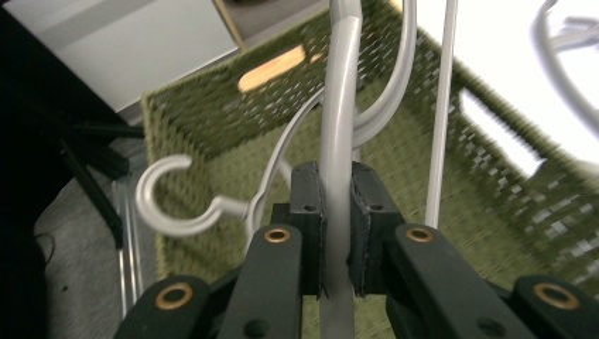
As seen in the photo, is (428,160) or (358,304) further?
(428,160)

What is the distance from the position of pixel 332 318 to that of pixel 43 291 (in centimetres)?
143.6

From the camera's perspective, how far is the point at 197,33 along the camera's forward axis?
1.313m

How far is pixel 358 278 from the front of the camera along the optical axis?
0.084 metres

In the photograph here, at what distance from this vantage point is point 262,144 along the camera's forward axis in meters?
0.380

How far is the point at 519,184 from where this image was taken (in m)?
0.218

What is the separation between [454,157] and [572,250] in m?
0.121

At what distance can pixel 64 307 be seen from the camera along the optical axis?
1.091 meters

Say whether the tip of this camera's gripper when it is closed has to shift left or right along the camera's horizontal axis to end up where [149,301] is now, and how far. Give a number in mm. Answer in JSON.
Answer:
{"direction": "left", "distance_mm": 38}

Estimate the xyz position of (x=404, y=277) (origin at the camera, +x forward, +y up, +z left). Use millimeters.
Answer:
(66, -23, -23)

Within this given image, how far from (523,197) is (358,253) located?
199mm

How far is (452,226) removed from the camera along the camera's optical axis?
0.902ft

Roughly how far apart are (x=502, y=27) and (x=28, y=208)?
5.075 feet

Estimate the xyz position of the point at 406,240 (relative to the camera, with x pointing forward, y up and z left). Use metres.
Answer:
(0.070, -0.016, -0.024)

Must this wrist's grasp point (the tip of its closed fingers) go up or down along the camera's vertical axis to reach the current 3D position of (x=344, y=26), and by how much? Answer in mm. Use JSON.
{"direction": "up", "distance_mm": 53}

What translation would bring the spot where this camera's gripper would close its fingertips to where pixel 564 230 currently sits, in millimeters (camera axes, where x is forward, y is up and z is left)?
(82, -32, -160)

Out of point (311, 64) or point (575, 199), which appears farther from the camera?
point (311, 64)

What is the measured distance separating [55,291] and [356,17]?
1.483m

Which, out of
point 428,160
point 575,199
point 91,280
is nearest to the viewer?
point 575,199

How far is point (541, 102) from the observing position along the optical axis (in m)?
0.317

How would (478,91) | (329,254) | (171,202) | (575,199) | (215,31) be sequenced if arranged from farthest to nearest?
(215,31) > (171,202) > (478,91) > (575,199) > (329,254)

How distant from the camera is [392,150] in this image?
12.96 inches

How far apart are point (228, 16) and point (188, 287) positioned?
148.8cm

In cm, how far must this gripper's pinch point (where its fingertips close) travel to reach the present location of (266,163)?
25.7

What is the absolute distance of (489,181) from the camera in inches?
10.02

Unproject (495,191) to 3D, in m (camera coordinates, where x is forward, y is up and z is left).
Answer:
(0.254, -0.018, -0.162)

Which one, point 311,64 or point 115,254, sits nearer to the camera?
point 311,64
